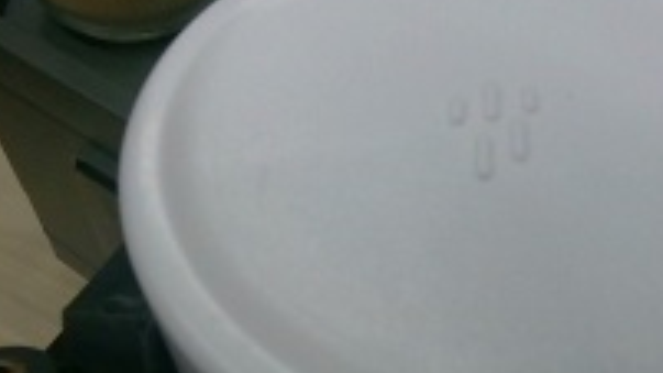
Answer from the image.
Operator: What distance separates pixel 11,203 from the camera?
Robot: About 33.9 cm.
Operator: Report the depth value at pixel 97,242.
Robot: About 26.0 cm.
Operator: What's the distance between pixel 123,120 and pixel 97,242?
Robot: About 9.1 cm.
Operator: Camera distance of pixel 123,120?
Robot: About 18.2 cm.
